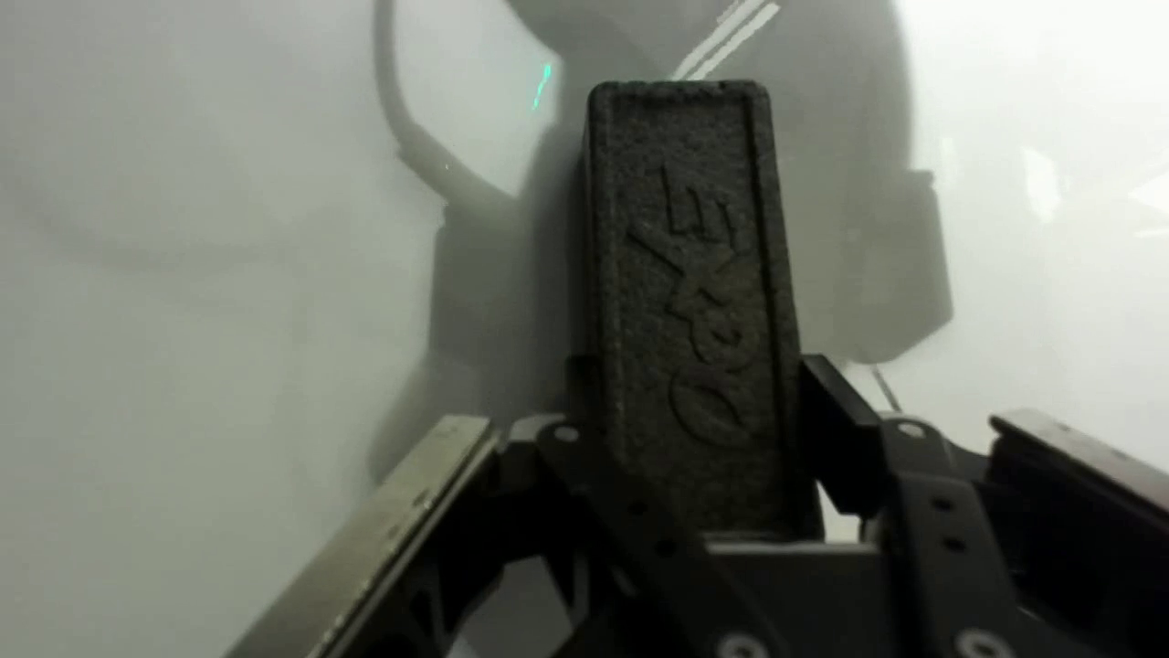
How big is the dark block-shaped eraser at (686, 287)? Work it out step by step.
Physical size ≈ 11.2 cm
Edges: (662, 83), (716, 531)
Size in pixels = √((716 - 662)² + (531 - 83)²) = 451 px
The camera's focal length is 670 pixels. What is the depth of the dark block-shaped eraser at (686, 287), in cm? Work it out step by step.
Distance = focal length · physical size / size in pixels = 670 · 11.2 / 451 = 16.6 cm
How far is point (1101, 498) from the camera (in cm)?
10.4
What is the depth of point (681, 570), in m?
0.082
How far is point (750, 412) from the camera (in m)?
0.151
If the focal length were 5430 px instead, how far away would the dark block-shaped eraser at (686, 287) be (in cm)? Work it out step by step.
Distance = focal length · physical size / size in pixels = 5430 · 11.2 / 451 = 134.8 cm
